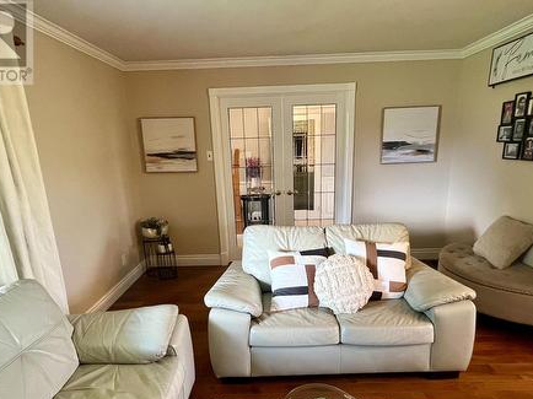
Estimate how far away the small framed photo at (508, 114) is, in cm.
300.7
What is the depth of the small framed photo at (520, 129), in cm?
285.0
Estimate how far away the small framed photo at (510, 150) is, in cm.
296.7
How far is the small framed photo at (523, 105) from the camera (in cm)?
281.2
